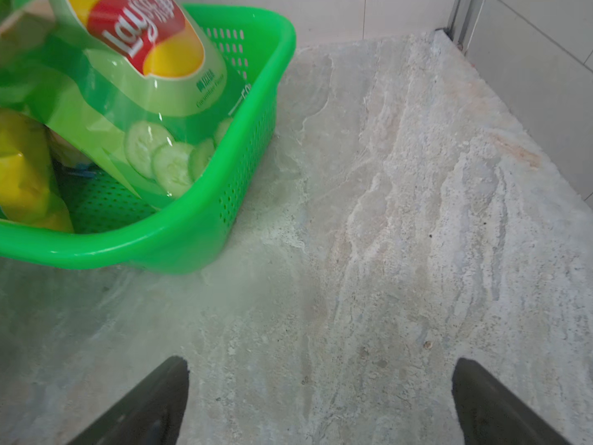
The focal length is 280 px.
<question>Starting from the current fingertip position, how should the arm move in the gripper frame to reach the green basket at pixel [262, 34]?</question>
<answer>0.061 m left, 0.110 m up and 0.256 m forward</answer>
